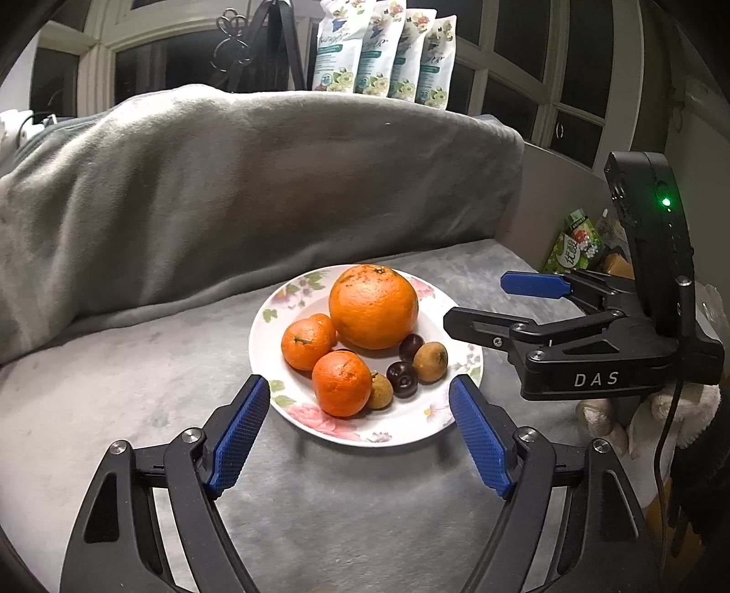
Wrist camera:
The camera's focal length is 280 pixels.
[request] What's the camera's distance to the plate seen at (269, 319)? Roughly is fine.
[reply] About 9 inches
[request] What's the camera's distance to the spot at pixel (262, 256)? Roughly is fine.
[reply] About 11 inches
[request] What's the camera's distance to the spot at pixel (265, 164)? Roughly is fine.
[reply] About 8 inches
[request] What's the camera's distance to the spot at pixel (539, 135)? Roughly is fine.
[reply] About 53 inches
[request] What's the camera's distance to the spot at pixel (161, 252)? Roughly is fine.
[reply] About 9 inches
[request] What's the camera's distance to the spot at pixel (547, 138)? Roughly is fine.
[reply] About 52 inches
